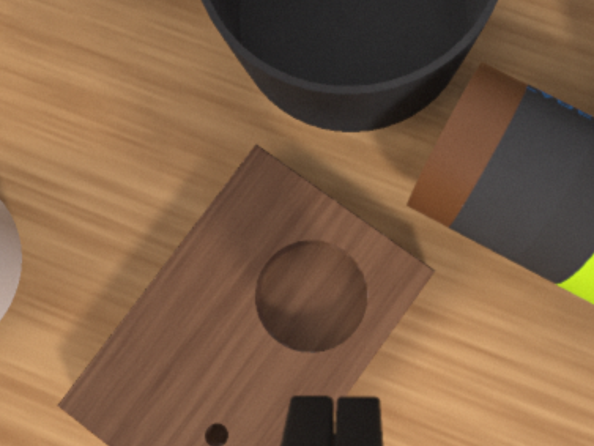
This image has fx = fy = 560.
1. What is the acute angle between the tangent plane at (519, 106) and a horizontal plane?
21°
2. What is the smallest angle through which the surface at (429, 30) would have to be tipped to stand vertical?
90°
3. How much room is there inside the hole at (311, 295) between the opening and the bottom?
1.0 centimetres
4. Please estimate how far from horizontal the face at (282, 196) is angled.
0°
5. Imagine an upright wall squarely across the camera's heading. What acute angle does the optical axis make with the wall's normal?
77°
